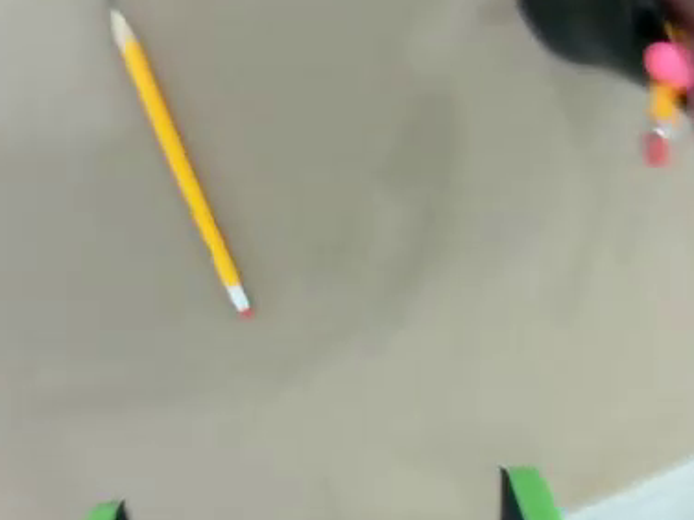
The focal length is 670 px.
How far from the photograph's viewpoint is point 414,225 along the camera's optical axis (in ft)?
1.035

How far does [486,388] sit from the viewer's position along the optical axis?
360mm

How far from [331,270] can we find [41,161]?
14.5 centimetres

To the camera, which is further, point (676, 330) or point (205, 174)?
point (676, 330)

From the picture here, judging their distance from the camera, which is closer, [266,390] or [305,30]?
[305,30]

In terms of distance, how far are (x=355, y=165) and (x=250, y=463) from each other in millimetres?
178

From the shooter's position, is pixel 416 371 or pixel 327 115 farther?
pixel 416 371

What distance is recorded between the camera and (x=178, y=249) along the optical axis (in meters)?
0.305

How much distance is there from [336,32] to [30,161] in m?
0.147

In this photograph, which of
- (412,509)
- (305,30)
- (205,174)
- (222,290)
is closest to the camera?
(305,30)

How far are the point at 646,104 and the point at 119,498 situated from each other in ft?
1.186

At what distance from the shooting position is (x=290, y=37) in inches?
10.71

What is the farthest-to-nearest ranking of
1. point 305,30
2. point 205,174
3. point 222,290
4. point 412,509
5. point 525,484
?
point 412,509
point 222,290
point 205,174
point 305,30
point 525,484

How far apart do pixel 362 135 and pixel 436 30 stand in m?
0.057

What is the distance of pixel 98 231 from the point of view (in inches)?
11.63

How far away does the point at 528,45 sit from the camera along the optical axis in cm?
28.6

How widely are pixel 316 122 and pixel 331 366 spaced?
12.6cm

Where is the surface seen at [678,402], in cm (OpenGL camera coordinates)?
(21.3, -8.7, -38.7)

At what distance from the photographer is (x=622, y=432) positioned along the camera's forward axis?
39.0cm

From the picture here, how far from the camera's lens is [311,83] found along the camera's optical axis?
282 mm

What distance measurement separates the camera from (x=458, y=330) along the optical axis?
34.2 centimetres

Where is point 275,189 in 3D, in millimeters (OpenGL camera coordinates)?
(-32, 32, -299)

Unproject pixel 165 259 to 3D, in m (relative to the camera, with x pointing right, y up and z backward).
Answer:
(-0.085, 0.001, -0.305)
